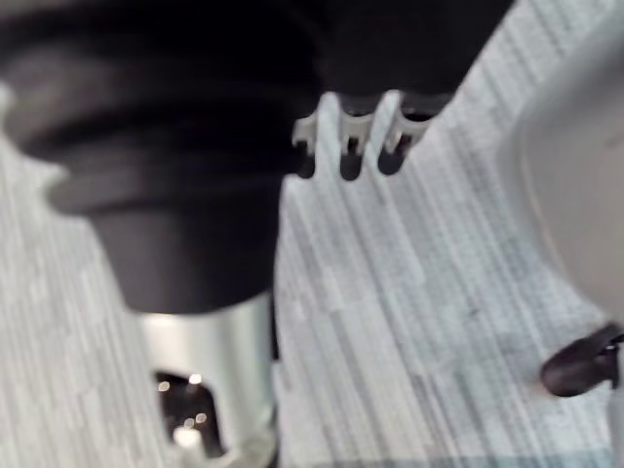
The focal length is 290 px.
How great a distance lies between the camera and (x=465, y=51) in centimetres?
9.4

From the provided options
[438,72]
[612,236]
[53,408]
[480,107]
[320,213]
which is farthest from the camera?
[53,408]

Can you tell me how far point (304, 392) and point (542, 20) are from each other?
0.86 meters

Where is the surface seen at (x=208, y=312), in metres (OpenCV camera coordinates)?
(-0.021, 0.015, 0.065)

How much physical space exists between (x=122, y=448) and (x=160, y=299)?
1313mm

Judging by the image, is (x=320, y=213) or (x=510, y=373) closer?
(x=510, y=373)

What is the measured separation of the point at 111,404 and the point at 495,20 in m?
1.36

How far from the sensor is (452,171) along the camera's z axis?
54.9cm

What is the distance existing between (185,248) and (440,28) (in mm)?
92

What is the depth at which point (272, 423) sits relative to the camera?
3.06 inches

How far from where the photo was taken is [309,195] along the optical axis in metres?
0.69

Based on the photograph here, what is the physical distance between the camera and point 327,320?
0.66m

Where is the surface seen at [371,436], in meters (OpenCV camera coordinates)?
(0.141, 0.399, 0.605)

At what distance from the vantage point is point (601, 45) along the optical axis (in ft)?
0.57

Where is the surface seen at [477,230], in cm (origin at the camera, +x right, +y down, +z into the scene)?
(31.2, -2.3, 52.8)

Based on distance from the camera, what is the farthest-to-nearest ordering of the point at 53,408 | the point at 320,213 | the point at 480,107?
the point at 53,408 → the point at 320,213 → the point at 480,107

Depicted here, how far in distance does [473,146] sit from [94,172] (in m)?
0.62

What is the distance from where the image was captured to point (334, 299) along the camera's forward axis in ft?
2.15

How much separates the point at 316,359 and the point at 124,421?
80.0cm

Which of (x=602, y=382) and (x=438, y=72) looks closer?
(x=438, y=72)

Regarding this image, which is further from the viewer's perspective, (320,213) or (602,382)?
(320,213)

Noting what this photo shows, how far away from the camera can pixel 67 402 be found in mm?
1185

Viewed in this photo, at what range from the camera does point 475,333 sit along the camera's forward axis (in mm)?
525
